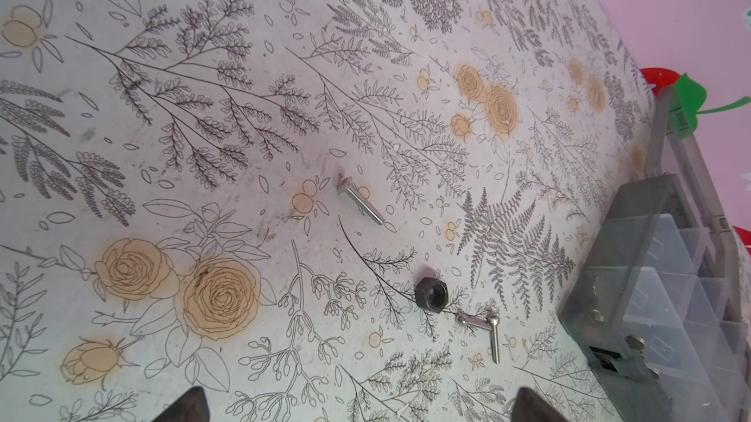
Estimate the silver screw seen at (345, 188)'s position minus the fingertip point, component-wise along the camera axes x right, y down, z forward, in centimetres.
(-1.2, -7.0, 9.7)
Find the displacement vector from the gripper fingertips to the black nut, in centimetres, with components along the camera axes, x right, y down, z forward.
(4.7, -0.4, 12.4)
